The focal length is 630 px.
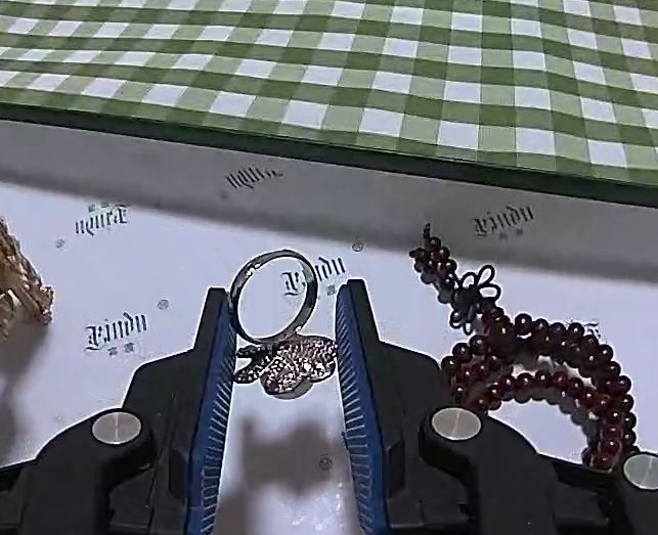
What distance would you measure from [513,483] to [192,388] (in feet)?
0.16

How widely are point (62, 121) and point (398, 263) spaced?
0.368 ft

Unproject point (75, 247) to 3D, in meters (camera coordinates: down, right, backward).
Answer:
(-0.005, -0.080, -0.189)

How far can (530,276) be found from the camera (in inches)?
7.02

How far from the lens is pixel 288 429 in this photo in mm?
158

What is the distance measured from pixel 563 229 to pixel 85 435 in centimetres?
13.8

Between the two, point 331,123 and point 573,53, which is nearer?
point 331,123

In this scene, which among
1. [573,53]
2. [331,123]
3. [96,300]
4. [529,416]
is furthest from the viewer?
[573,53]

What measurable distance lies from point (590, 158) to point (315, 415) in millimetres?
135

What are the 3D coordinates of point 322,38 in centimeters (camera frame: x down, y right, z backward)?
(-10.2, -0.2, -26.9)

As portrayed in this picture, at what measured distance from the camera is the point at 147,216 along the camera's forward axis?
196 mm

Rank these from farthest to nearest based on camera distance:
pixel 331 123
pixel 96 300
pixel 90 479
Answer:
pixel 331 123 > pixel 96 300 > pixel 90 479

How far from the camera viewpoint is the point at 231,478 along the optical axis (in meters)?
0.15

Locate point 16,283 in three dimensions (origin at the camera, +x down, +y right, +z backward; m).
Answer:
(0.007, -0.087, -0.162)

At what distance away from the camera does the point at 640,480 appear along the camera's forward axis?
0.07 meters

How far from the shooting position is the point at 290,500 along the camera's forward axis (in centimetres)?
14.8

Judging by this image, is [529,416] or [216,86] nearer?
[529,416]

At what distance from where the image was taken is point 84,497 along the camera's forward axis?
0.225ft

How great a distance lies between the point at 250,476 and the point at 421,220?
84 mm

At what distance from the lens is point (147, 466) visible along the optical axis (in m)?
0.08

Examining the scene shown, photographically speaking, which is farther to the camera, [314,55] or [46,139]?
[314,55]

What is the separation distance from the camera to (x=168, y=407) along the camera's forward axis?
0.09 m

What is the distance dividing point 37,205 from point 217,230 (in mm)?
66
